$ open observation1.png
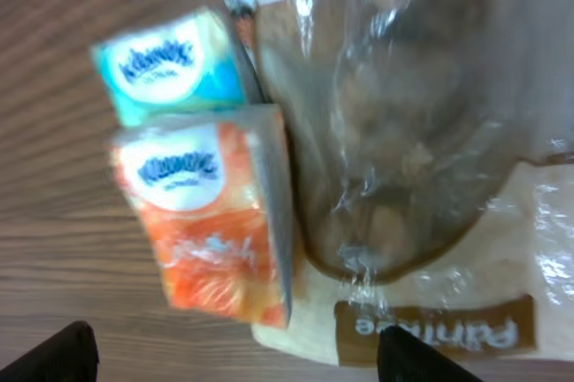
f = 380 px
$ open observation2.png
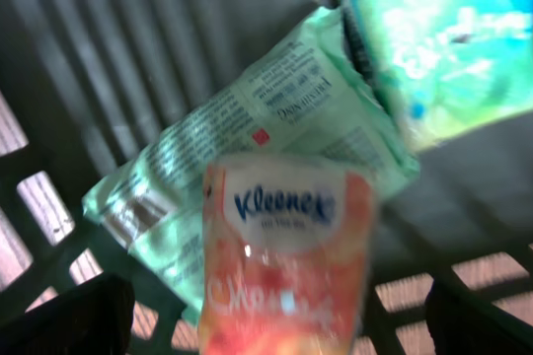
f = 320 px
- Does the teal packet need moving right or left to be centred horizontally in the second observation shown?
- Left.
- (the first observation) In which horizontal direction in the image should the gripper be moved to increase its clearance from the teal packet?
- Right.
